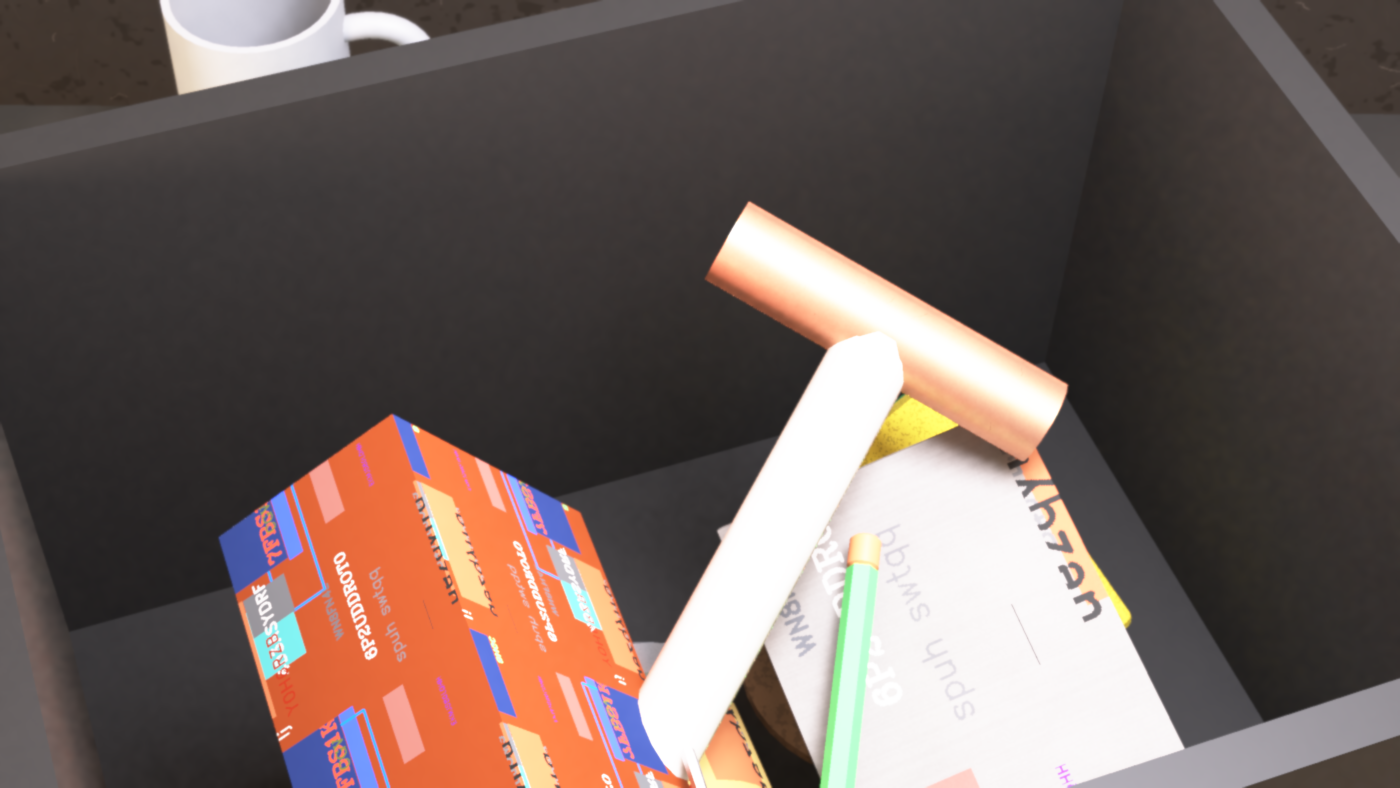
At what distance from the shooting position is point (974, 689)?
2.232 feet

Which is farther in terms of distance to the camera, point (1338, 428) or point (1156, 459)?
point (1156, 459)

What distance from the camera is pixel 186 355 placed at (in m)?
0.72

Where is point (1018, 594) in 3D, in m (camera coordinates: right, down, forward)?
(0.095, 0.060, 0.689)

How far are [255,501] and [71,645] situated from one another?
81 mm

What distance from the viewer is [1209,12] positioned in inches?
27.48

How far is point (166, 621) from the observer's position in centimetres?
80.1

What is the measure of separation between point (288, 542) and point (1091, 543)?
12.78 inches

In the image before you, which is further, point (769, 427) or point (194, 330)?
point (769, 427)

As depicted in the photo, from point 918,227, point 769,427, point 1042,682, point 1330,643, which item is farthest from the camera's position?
point 769,427

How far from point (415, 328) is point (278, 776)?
0.511ft

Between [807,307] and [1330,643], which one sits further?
[1330,643]

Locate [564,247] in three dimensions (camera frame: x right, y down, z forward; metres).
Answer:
(-0.043, -0.047, 0.741)

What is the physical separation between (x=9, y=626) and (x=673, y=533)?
0.33 m

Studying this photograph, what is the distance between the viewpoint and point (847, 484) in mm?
678

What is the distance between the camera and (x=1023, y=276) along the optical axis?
2.761 feet

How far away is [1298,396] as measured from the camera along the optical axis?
2.318 feet

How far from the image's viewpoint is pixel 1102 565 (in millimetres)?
827

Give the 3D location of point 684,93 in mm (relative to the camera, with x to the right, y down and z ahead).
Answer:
(-5, -92, 709)

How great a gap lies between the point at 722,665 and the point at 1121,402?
0.784ft

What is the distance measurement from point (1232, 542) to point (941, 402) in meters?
0.15

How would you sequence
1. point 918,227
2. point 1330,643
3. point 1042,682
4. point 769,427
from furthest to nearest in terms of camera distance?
point 769,427 > point 918,227 > point 1330,643 > point 1042,682

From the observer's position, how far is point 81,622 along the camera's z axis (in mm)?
796
